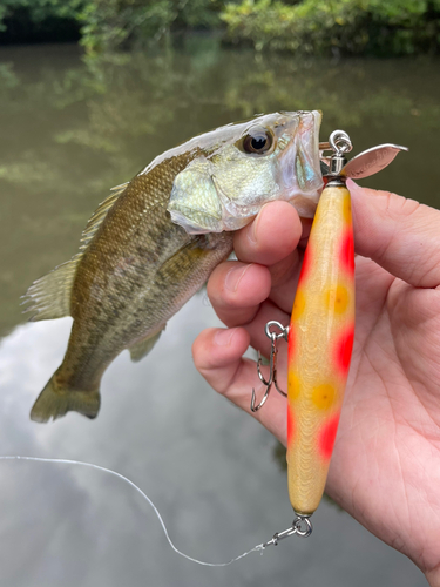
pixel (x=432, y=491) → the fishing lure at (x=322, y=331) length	2.5in.
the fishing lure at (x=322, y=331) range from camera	5.0in.
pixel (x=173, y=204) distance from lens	6.0in.
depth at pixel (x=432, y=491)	5.9in.
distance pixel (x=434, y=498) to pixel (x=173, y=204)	4.3in.
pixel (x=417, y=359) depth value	6.3in.
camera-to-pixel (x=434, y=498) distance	5.9in.
